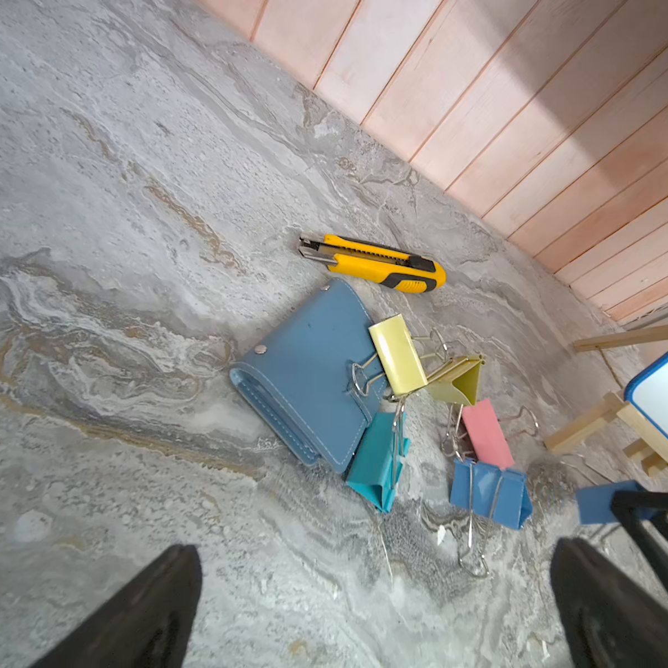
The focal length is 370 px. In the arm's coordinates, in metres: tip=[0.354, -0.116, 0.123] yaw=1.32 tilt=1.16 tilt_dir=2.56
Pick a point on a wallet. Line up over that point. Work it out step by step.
Wallet: at (308, 370)
Spot straight below the gripper: (230, 574)
Gap right in the picture ≈ 0.015 m
Gap up in the picture ≈ 0.093 m
Picture right, in the arm's axes = (cos(yaw), sin(yaw)) = (cos(1.32), sin(1.32)) = (0.248, 0.969)
Picture up, in the arm's axes = (-sin(yaw), cos(yaw)) = (-0.969, 0.248)
Move = gap right · picture right + gap up · picture up = 0.015 · (0.248, 0.969) + 0.093 · (-0.969, 0.248) = (-0.086, 0.038) m
Goal = tip + move = (0.354, -0.116) + (-0.086, 0.038) = (0.268, -0.078) m
Distance to move = √((-0.086)² + 0.038²) = 0.094 m
Lined up before the move (within 0.02 m)? 0.094 ≥ 0.02, so no
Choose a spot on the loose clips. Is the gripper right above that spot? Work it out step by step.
Loose clips: at (398, 361)
Spot straight below the gripper: (230, 574)
Gap right in the picture ≈ 0.079 m
Gap up in the picture ≈ 0.117 m
Picture right, in the arm's axes = (cos(yaw), sin(yaw)) = (cos(1.32), sin(1.32)) = (0.248, 0.969)
Picture up, in the arm's axes = (-sin(yaw), cos(yaw)) = (-0.969, 0.248)
Move = gap right · picture right + gap up · picture up = 0.079 · (0.248, 0.969) + 0.117 · (-0.969, 0.248) = (-0.094, 0.106) m
Goal = tip + move = (0.354, -0.116) + (-0.094, 0.106) = (0.260, -0.010) m
Distance to move = √((-0.094)² + 0.106²) = 0.142 m
Lined up (within 0.02 m)? 0.142 ≥ 0.02, so no
